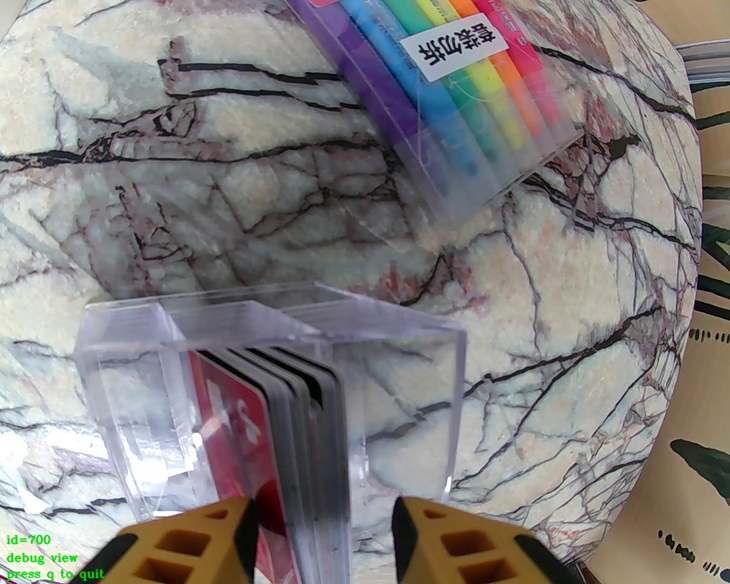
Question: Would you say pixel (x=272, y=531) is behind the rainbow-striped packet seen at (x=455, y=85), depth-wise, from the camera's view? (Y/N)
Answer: N

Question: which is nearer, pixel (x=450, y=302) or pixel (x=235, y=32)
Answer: Pretty sure it's pixel (x=235, y=32).

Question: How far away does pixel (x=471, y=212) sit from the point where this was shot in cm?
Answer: About 13.2 cm from the camera.

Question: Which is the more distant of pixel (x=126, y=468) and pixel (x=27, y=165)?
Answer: The more distant is pixel (x=126, y=468).

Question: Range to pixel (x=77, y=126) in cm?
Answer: Looks like 11.1 cm.

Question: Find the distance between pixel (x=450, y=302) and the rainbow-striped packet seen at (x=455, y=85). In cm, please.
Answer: Estimated: 8.9 cm.

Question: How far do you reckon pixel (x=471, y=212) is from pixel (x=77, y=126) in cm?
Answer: The distance is about 15.5 cm.

